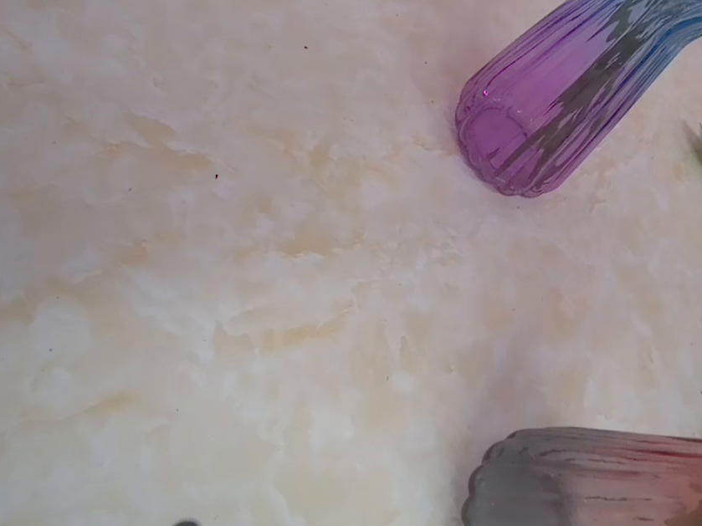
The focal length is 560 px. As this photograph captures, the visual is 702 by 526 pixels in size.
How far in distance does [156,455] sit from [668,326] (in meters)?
0.399

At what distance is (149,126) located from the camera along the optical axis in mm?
358

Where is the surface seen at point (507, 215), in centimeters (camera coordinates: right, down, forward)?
(12.5, -3.6, 43.1)

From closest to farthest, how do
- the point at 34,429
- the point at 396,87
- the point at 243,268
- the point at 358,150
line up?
the point at 34,429, the point at 243,268, the point at 358,150, the point at 396,87

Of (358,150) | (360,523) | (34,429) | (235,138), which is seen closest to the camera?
(34,429)

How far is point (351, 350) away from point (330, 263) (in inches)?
2.11

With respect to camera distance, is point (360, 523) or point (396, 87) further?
point (396, 87)

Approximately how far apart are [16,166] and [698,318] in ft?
1.693

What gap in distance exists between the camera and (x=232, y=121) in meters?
0.377

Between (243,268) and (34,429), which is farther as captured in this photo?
(243,268)

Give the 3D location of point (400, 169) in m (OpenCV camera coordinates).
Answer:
(0.038, -0.064, 0.410)

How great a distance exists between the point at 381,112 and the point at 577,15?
155 millimetres

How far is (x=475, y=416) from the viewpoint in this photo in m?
0.368

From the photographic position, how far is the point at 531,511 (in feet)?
0.939

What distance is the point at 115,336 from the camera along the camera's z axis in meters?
0.318

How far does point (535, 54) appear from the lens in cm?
35.6

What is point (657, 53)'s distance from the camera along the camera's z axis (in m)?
0.302

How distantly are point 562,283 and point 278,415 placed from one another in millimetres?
237

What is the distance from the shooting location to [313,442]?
331 millimetres

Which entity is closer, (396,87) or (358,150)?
(358,150)

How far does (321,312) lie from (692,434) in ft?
1.059

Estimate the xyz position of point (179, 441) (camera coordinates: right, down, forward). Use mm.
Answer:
(-81, 82, 311)

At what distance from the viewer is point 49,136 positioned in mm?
339
